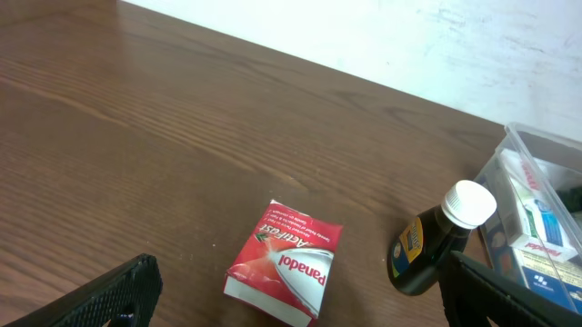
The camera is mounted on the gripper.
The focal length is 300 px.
Quick one: lateral offset from the jaws to the red box at pixel (277, 278), in m? left: 0.011
If the end effector travels 0.052 m straight along where it's pointed, does it stop short of the dark bottle at pixel (435, 235)? Yes.
right shift needed to reach the white cap at pixel (469, 204)? Yes.
Given the gripper's current pointing direction, how far ahead of the fingertips is the red box at pixel (277, 278), in m? Number only. 0.086
